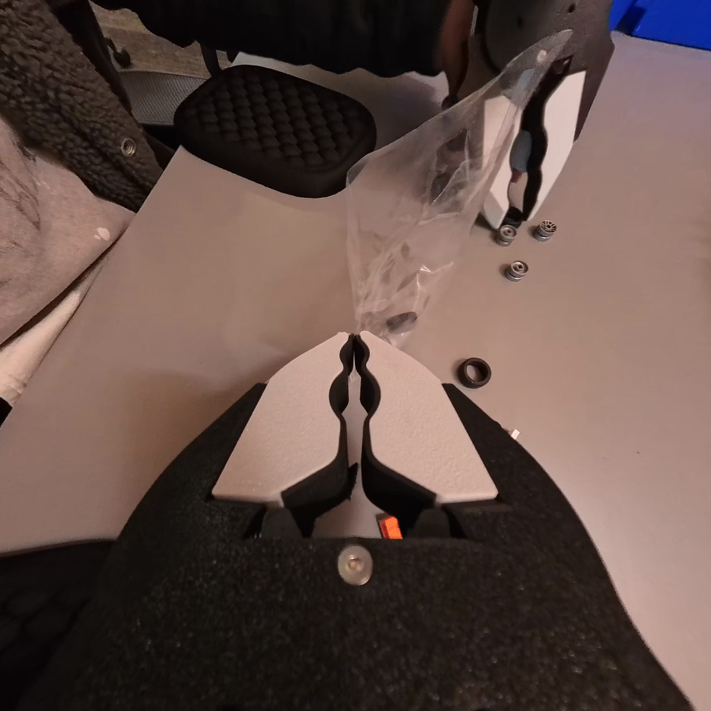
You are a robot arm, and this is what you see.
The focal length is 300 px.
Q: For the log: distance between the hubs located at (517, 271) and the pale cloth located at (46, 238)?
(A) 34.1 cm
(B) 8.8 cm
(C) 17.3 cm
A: (A)
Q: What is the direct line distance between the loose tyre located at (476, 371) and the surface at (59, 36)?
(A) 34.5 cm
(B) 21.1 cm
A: (A)
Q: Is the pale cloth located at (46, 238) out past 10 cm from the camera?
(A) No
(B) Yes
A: (B)
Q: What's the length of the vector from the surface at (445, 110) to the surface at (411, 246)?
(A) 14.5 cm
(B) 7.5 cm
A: (A)
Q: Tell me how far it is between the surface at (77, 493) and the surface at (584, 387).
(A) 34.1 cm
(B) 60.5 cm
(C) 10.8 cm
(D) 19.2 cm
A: (A)
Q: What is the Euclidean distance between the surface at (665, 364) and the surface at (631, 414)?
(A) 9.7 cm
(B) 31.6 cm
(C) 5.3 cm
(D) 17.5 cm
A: (C)
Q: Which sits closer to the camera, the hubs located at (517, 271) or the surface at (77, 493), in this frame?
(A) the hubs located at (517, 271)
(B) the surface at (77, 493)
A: (B)
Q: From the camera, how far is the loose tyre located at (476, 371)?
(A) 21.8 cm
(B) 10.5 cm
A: (A)
